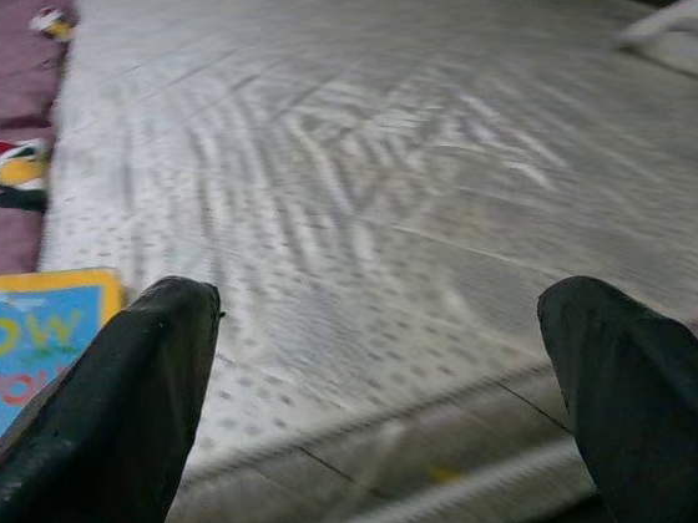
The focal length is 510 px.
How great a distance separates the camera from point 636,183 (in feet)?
1.817

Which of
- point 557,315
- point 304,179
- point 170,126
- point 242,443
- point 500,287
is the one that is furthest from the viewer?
point 170,126

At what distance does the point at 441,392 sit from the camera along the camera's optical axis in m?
0.338

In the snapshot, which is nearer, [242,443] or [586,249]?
[242,443]

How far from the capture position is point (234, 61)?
786 millimetres

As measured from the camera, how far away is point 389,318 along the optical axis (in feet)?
1.264

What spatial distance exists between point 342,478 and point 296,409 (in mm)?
51

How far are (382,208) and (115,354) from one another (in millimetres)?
440

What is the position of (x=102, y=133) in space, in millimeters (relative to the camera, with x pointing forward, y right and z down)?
(590, -290, -150)

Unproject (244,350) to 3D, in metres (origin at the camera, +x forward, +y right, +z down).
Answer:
(0.356, -0.073, 0.063)

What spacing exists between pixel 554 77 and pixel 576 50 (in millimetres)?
167

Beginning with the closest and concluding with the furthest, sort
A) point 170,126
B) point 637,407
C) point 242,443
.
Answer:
1. point 637,407
2. point 242,443
3. point 170,126

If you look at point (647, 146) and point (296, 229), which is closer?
point (296, 229)

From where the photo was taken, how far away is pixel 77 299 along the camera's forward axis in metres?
0.354

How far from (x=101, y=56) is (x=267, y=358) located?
665 millimetres

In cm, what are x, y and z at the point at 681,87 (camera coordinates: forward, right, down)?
(80.2, 52.2, -27.4)

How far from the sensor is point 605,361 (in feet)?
0.267

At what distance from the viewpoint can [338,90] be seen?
71.8 centimetres

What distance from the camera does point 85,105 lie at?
2.127ft

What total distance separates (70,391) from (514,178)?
0.545m

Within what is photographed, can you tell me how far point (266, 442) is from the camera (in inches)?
11.97

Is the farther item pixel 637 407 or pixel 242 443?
pixel 242 443

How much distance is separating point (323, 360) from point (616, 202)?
1.191 feet
